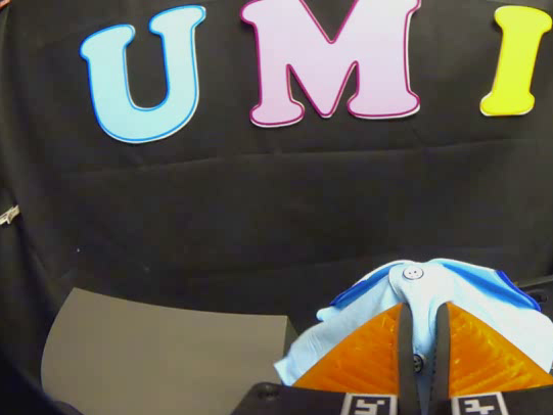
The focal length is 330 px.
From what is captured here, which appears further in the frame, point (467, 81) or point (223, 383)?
point (467, 81)

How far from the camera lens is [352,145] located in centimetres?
70.0

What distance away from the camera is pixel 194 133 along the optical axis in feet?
2.393

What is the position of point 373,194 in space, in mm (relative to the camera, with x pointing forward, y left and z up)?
(756, -225, 34)

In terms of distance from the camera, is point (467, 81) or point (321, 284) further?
point (321, 284)

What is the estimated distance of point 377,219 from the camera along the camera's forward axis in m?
0.789

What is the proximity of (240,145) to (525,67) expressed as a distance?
0.680 metres

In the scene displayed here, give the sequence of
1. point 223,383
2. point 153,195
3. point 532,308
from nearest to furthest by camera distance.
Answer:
point 532,308
point 223,383
point 153,195

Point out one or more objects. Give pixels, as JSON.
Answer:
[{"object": "grey counter", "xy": [155, 370]}]

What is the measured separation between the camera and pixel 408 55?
576 millimetres

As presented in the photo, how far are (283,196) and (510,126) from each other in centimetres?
57.2

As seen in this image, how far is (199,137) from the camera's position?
734 mm

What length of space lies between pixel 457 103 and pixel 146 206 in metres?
0.817

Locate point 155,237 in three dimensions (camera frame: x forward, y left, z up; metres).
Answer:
(0.899, 0.350, -0.101)

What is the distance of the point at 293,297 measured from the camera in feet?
3.148

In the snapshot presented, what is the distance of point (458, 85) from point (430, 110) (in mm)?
91

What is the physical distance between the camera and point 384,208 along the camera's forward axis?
77.1cm

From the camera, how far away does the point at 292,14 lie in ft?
1.869
